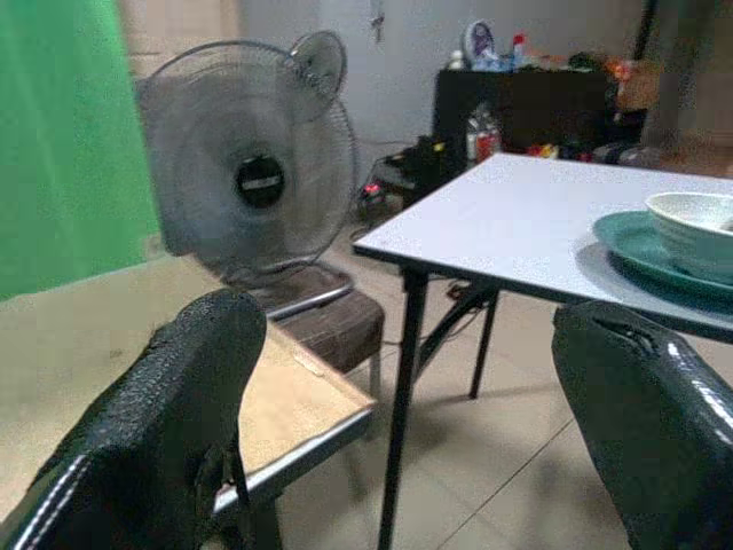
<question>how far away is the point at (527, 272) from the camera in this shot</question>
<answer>51.5 cm</answer>
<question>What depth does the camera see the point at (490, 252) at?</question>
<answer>57.0 cm</answer>
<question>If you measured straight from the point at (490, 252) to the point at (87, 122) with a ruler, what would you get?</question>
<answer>46.2 cm</answer>
